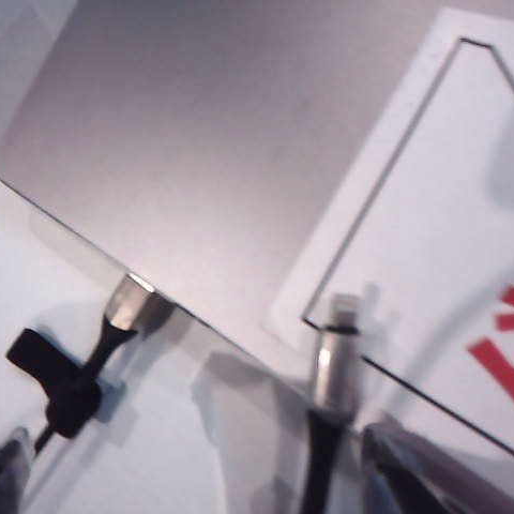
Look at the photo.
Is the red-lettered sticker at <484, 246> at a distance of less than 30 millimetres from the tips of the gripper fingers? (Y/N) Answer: N
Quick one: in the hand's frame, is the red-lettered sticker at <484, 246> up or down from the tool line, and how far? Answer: up by 31 millimetres
